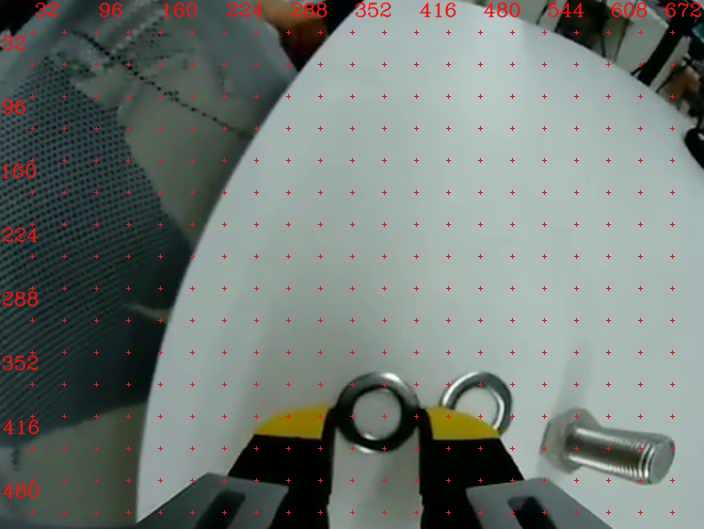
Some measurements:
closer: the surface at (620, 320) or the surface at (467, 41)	the surface at (620, 320)
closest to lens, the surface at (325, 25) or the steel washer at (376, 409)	the steel washer at (376, 409)
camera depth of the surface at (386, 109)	18 centimetres
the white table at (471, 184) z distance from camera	15 centimetres
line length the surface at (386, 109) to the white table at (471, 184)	7 centimetres
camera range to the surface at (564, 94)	18 centimetres
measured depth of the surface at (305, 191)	16 centimetres
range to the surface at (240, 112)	20 centimetres
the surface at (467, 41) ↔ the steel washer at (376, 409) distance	29 centimetres
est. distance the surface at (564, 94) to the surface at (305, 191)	23 centimetres
